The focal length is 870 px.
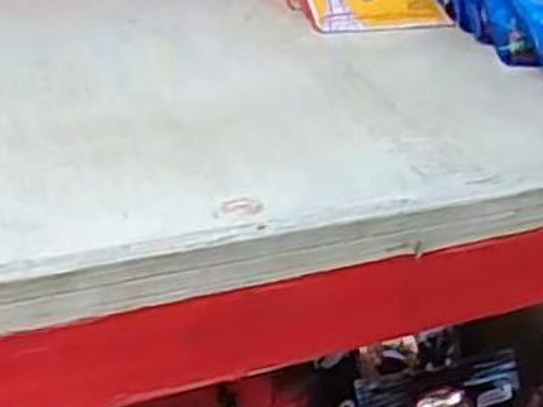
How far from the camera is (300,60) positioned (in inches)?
19.24

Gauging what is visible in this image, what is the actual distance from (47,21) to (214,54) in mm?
100

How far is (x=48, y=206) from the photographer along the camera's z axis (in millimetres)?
337

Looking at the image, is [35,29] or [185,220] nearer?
[185,220]

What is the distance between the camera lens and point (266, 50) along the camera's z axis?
50.0 centimetres

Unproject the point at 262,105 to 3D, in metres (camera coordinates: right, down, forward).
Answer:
(-0.004, -0.049, 0.433)

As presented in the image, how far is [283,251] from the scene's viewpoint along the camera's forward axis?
323 millimetres

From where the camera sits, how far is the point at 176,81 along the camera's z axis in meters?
0.451

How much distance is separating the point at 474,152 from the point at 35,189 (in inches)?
7.98

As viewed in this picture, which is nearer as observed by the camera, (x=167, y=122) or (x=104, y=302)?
(x=104, y=302)

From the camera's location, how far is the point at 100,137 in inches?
15.33

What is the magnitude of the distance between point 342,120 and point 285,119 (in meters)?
0.029

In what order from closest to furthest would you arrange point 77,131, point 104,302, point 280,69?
point 104,302 → point 77,131 → point 280,69

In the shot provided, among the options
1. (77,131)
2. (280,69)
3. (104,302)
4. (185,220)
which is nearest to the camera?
(104,302)

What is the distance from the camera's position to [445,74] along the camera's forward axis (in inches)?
19.46

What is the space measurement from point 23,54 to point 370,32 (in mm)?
207

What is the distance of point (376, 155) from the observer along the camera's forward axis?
0.404m

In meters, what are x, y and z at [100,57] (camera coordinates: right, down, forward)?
(-0.091, -0.078, 0.466)

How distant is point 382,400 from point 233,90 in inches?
9.59

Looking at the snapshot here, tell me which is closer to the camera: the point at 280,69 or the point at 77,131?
the point at 77,131

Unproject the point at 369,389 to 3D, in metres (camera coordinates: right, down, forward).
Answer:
(0.064, 0.122, 0.572)

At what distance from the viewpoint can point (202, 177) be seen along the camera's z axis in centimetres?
36.8

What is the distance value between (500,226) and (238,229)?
4.65 inches
